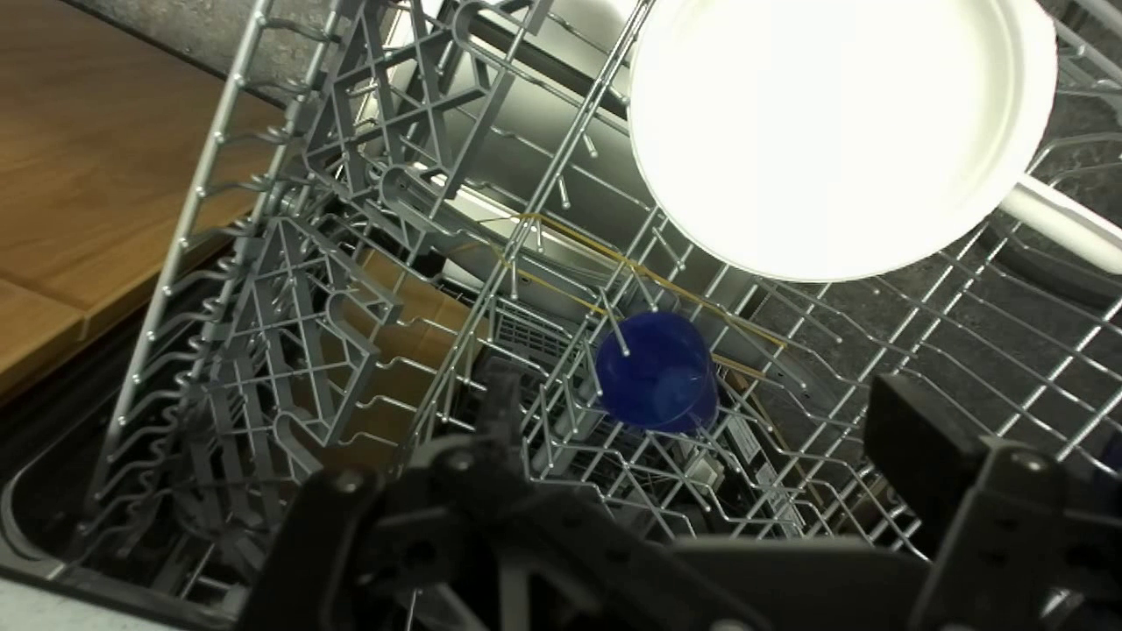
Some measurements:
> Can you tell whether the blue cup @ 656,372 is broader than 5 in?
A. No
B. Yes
A.
